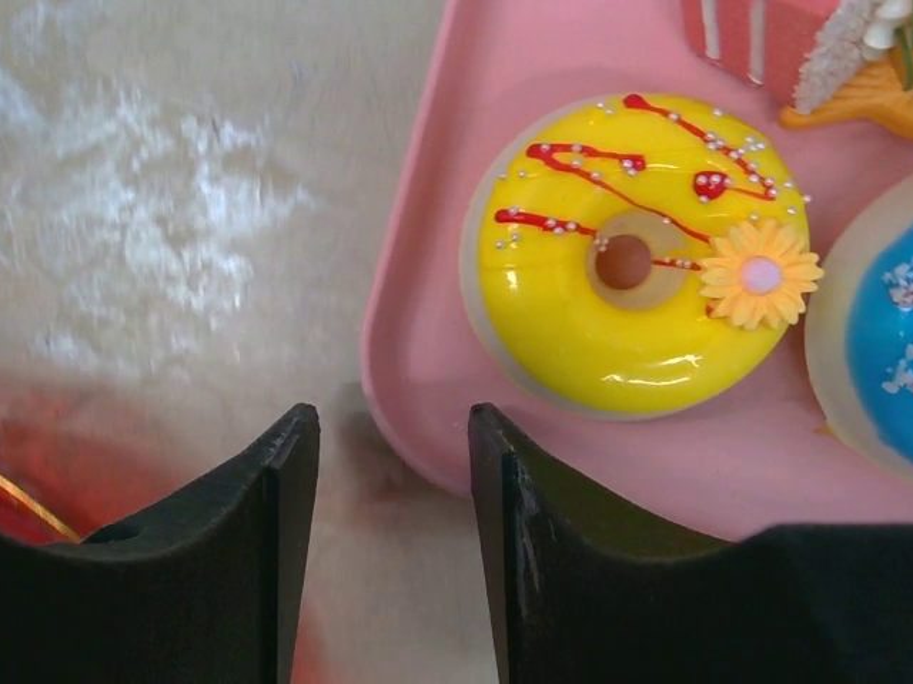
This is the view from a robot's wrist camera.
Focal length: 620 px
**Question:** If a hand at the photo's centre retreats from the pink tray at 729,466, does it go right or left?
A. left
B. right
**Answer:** A.

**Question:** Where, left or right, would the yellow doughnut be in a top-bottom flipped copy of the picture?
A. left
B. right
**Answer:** B.

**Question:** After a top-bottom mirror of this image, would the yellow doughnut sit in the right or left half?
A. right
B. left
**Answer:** A.

